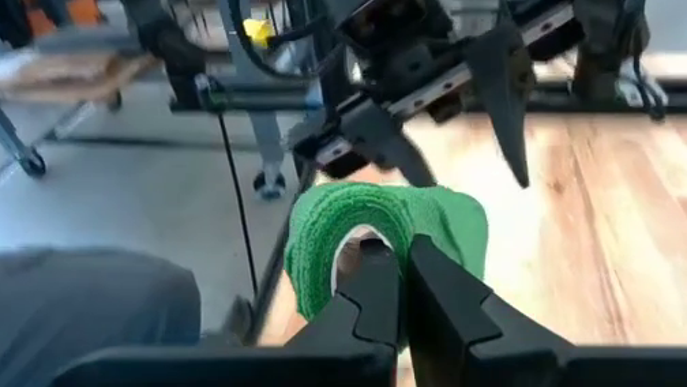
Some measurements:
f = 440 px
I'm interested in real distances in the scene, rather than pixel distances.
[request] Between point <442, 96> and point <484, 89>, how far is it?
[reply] 4.6 centimeters
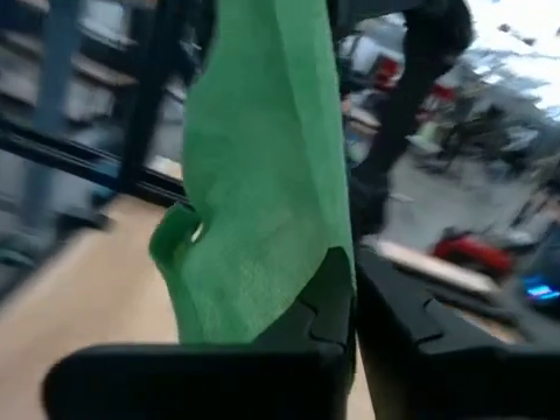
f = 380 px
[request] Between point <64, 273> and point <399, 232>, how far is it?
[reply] 290.6 centimeters
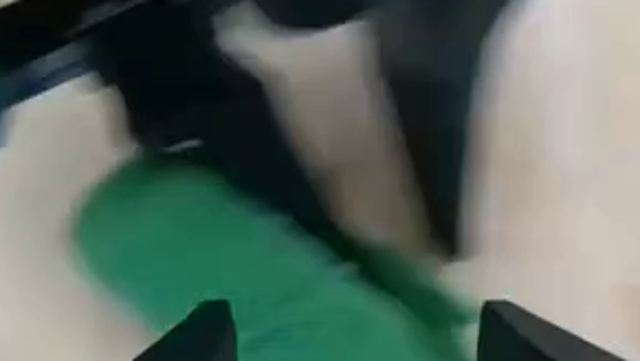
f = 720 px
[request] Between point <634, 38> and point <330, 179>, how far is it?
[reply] 10.1 centimeters
